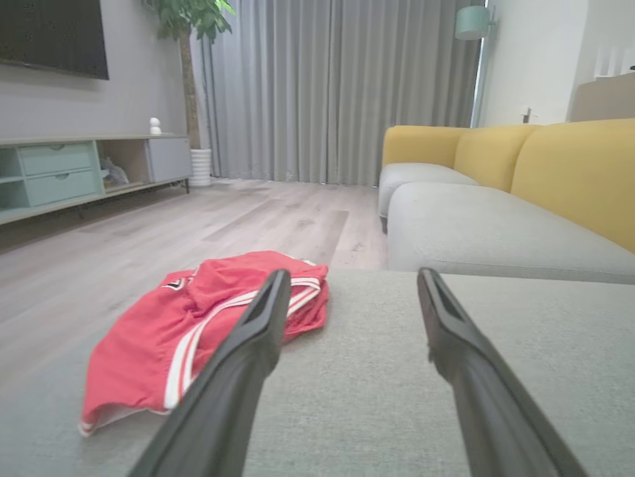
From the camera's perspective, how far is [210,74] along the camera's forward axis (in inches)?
145.31

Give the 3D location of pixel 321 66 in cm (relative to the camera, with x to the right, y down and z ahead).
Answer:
(4.5, -180.9, 348.4)

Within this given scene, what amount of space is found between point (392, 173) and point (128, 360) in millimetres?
1986

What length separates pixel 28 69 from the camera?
1.934m

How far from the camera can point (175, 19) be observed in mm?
2922

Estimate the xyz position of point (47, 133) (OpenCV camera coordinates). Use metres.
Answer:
(-1.621, -0.630, 2.080)

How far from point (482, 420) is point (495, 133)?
2.187m

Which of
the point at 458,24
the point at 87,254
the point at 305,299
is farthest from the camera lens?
the point at 458,24

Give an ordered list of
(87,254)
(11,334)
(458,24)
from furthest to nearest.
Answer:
1. (458,24)
2. (87,254)
3. (11,334)

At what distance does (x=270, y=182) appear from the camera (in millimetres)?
3711

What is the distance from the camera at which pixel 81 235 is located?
184.1cm

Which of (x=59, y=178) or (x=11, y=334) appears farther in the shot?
(x=59, y=178)

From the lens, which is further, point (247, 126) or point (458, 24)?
point (247, 126)

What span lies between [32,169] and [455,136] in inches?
108.04

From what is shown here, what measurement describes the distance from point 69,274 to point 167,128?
2.175 meters

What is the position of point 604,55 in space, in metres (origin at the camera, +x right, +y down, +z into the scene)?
(1.453, -0.935, 1.480)

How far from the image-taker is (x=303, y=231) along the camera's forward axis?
1960 millimetres

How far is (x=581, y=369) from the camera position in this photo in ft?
0.853

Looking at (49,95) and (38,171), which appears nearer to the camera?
(38,171)

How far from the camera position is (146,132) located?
114.18 inches

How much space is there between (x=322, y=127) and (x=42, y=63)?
236.4 centimetres

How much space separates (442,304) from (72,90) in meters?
2.833

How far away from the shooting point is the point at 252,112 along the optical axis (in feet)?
12.229
